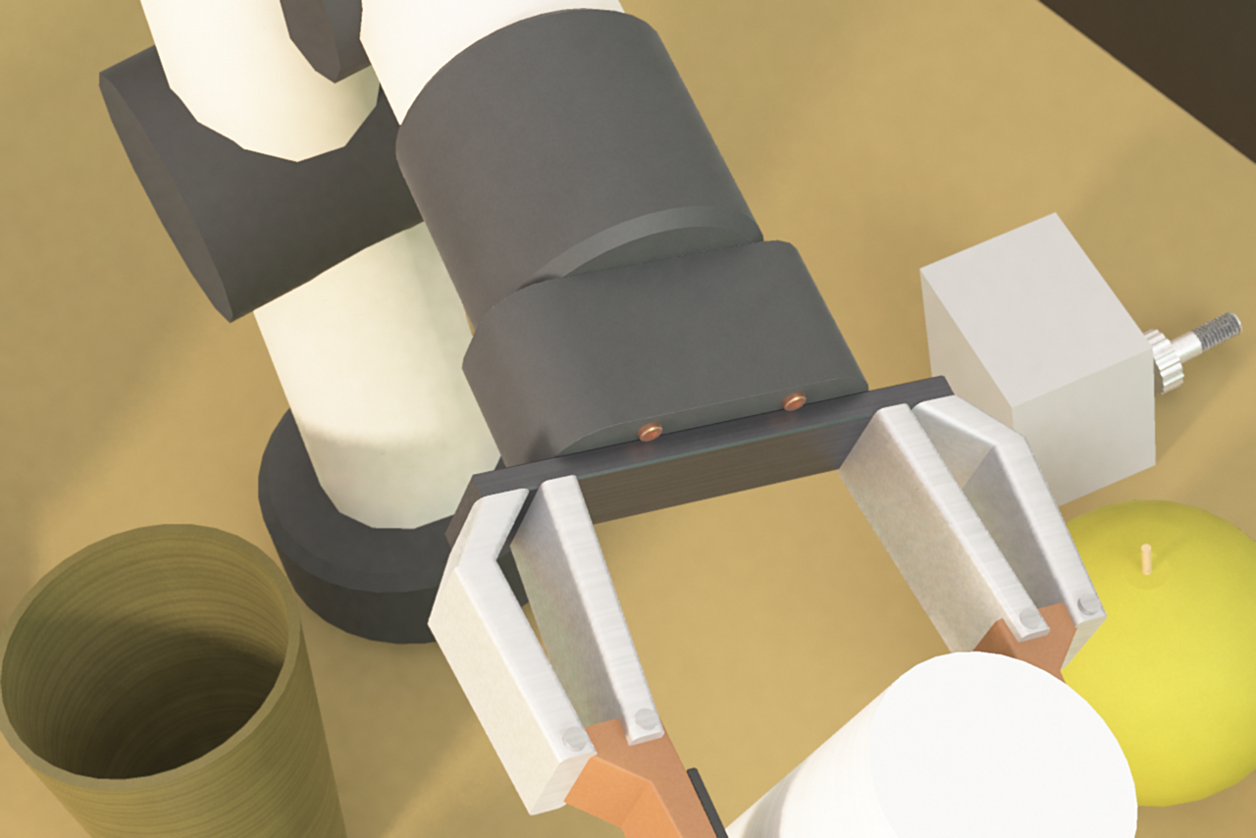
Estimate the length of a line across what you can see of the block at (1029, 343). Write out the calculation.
Real size ≈ 8.4 cm
Opposite edges: (963, 251), (1126, 477)
Size in pixels = sqrt((1126 - 963)^2 + (477 - 251)^2) = 279 px
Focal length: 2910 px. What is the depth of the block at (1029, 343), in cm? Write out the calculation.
Distance from the camera = focal length * real size / size in pixels = 2910 * 8.4 / 279 = 87.6 cm
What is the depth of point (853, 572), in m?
0.867
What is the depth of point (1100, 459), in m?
0.861
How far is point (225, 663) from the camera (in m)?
0.814
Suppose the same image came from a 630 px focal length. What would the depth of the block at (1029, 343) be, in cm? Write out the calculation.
Distance from the camera = focal length * real size / size in pixels = 630 * 8.4 / 279 = 19.0 cm
